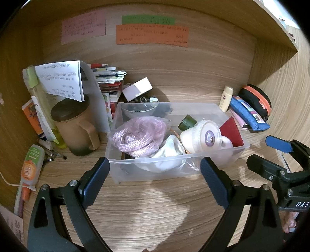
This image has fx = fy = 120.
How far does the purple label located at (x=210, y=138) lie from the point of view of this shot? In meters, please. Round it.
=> 0.20 meters
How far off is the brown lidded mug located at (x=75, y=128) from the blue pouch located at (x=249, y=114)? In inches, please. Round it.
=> 20 inches
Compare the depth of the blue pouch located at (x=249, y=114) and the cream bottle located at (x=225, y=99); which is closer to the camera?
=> the blue pouch
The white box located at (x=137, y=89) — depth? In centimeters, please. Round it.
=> 30 centimeters
